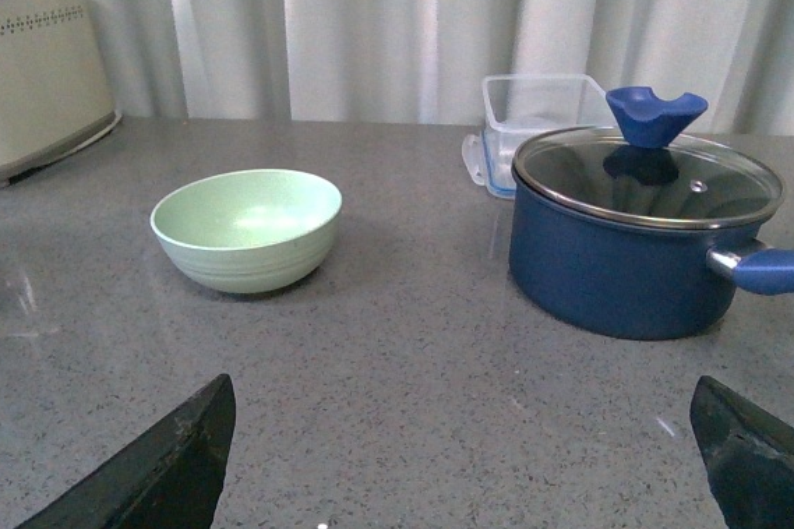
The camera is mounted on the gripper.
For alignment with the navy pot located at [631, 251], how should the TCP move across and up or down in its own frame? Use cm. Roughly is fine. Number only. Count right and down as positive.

12, 9

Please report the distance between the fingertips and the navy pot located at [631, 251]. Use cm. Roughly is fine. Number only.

26

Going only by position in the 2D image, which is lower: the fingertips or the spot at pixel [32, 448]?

the spot at pixel [32, 448]

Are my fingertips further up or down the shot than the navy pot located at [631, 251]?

down

